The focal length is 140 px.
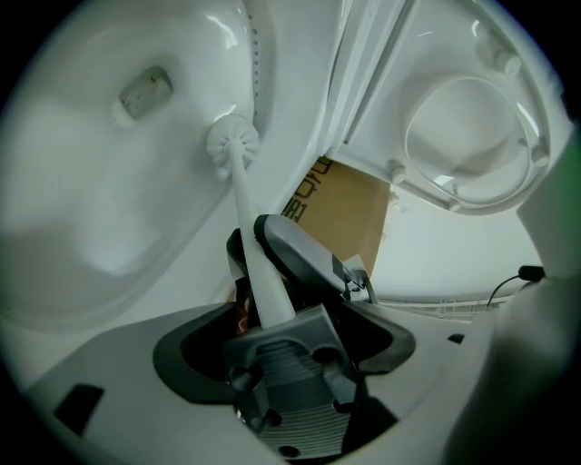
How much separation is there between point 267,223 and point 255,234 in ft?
0.034

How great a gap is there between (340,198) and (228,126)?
271 millimetres

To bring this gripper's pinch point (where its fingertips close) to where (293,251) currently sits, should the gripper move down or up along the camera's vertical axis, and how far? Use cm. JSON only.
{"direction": "up", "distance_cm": 4.3}

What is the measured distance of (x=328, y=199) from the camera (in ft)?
1.000

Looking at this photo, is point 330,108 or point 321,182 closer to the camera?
point 330,108

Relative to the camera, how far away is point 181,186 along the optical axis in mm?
188

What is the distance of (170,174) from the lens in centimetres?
17.6

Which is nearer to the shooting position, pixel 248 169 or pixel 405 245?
pixel 248 169

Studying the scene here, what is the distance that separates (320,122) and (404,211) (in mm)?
664

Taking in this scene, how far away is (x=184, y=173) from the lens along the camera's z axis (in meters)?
0.187

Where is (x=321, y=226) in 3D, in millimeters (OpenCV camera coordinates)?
(66, -16, 284)

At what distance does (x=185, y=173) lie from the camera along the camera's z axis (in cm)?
18.8

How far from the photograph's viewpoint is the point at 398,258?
0.976 metres

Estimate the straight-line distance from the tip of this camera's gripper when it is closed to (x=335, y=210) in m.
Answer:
0.238

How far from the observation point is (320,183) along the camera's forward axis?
314 millimetres

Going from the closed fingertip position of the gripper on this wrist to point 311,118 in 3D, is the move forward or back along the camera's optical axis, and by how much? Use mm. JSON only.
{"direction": "forward", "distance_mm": 56}

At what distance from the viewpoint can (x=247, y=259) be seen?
0.282ft

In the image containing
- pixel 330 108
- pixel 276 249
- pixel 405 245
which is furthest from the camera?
pixel 405 245

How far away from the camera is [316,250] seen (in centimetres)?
10.1

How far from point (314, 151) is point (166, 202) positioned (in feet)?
0.888

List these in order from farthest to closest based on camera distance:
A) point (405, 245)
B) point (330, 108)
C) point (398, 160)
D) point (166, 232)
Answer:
point (405, 245), point (398, 160), point (166, 232), point (330, 108)

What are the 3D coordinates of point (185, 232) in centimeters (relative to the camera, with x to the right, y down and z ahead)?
(-17.7, -0.4, 20.0)

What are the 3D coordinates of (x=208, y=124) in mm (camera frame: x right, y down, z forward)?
(-140, -188, 178)

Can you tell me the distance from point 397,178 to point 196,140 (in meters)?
0.421

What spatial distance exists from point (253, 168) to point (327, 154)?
18.4 centimetres

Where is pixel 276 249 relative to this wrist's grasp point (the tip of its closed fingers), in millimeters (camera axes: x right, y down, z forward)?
(-17, -44, -26)

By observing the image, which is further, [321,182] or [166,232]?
[321,182]
